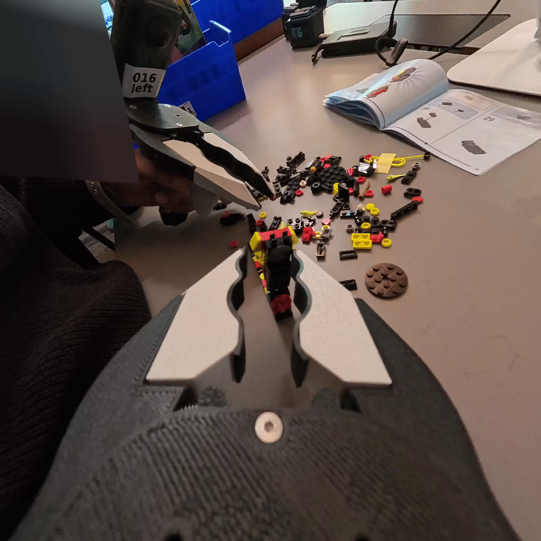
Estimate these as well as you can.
> Compared with the spot at pixel 146,172, is the spot at pixel 268,105 farther from the camera?
A) No
B) Yes
B
> Tell me the distance from the viewpoint to the spot at pixel 472,309.
A) 16.1 centimetres
B) 25.5 centimetres
C) 40.4 centimetres
A
> is the spot at pixel 173,252 behind the spot at pixel 36,274 depth-wise
A) Yes
B) No
A
